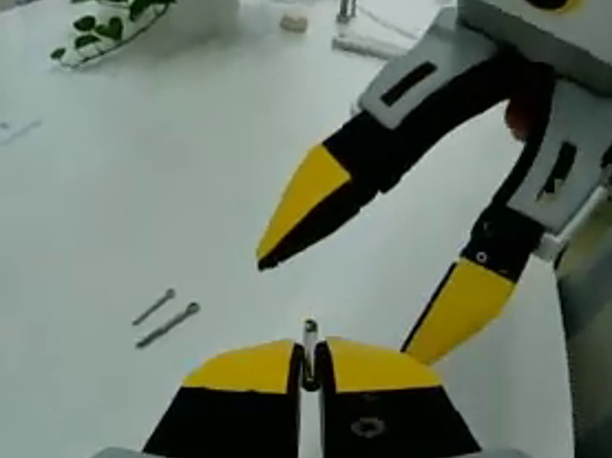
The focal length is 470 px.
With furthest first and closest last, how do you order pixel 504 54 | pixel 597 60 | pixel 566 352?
pixel 566 352 → pixel 504 54 → pixel 597 60

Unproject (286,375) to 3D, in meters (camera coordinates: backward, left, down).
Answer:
(-0.101, 0.004, 0.033)

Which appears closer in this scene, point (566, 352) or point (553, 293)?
point (566, 352)

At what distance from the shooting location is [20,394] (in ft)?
0.765

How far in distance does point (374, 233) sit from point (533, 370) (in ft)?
0.572

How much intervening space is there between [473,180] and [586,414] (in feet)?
0.891

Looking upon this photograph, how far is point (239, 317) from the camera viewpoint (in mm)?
309

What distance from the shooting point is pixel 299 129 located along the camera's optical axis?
531mm

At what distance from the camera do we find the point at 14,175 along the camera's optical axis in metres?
0.399

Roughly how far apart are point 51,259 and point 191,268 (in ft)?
0.365

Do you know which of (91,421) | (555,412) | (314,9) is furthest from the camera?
(314,9)

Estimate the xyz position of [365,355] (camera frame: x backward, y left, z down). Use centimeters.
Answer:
(-10.7, -1.4, 3.0)

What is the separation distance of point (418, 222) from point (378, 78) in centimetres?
24.6

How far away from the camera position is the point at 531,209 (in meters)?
0.145

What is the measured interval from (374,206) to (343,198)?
0.825 feet

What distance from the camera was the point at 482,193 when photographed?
1.486 feet

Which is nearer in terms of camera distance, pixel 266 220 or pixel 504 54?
pixel 504 54

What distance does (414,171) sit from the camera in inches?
18.70

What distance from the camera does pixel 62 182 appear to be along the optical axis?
403 millimetres

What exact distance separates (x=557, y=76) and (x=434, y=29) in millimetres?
55

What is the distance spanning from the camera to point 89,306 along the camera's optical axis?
0.976 feet

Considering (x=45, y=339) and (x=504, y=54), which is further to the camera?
(x=45, y=339)

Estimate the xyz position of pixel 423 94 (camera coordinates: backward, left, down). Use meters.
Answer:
(-0.170, -0.045, -0.050)
